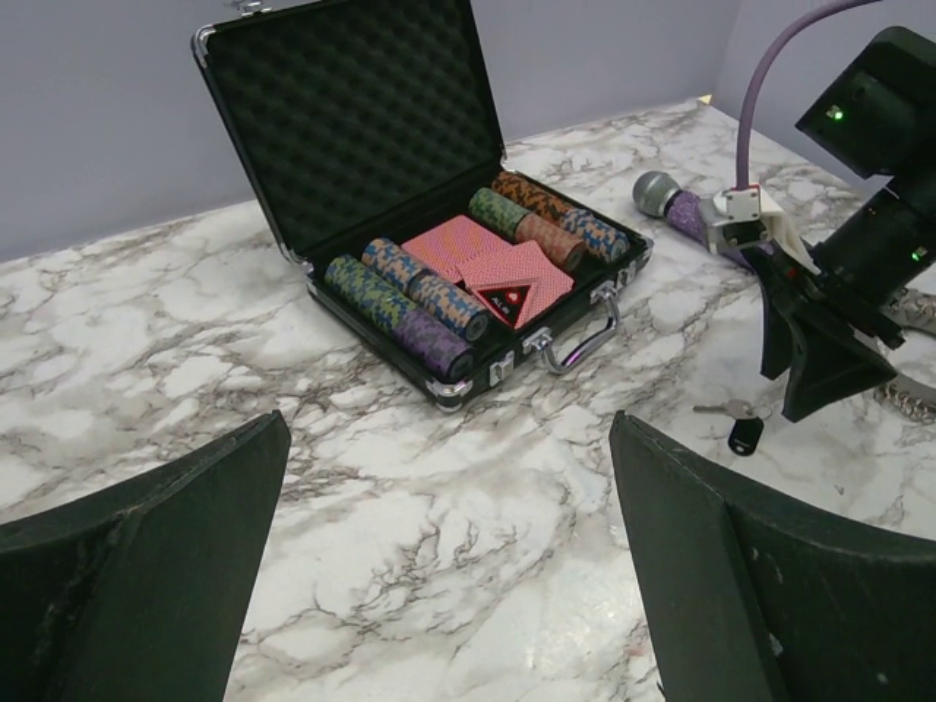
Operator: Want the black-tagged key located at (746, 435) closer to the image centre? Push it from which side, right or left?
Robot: right
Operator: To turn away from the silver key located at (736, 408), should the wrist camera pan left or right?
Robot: left
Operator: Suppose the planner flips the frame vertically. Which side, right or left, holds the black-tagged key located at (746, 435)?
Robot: right
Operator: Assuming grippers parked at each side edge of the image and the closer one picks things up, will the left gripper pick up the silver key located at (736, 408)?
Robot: no
